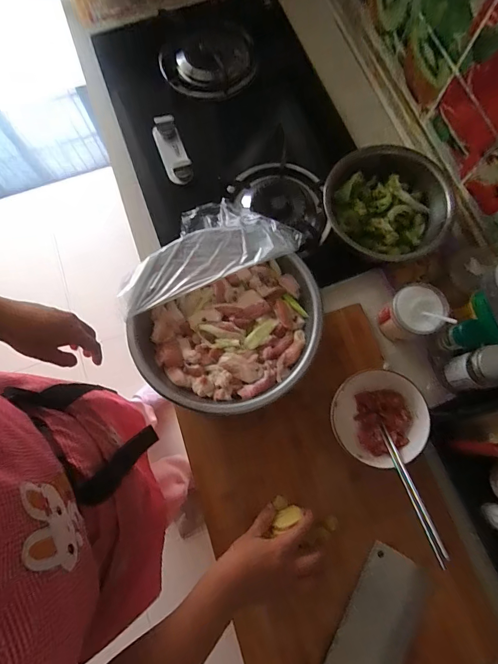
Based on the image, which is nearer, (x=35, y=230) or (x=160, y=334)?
(x=160, y=334)

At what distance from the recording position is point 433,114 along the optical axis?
656 mm

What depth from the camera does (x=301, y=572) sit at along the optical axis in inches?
19.03

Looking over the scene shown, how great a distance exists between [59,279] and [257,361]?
1604 mm

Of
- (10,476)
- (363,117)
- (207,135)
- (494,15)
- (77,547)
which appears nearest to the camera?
(10,476)

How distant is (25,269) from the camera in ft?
5.705

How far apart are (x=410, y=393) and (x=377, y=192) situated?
359mm

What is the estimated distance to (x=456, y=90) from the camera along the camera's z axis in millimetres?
593

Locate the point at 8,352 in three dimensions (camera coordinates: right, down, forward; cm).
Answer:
(-30.1, 2.5, 44.2)

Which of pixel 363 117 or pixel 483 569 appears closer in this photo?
pixel 483 569

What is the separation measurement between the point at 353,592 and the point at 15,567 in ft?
1.630

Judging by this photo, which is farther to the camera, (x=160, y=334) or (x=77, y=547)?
(x=160, y=334)

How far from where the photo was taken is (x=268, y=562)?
1.535ft

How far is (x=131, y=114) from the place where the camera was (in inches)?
44.56

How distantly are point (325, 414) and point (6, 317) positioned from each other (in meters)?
0.483

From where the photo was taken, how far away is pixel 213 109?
142.0 centimetres

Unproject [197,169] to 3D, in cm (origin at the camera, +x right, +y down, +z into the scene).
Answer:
(-21.7, -68.1, 148.3)

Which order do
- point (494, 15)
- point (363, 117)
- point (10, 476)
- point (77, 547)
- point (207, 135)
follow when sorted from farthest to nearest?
point (207, 135)
point (363, 117)
point (494, 15)
point (77, 547)
point (10, 476)

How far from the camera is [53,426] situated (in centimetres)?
39.5

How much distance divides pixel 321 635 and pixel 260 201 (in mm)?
699

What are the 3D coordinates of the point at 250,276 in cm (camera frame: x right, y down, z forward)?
(0.2, -9.3, 59.6)

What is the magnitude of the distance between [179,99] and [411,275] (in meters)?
0.924

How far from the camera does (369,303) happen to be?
0.666 meters
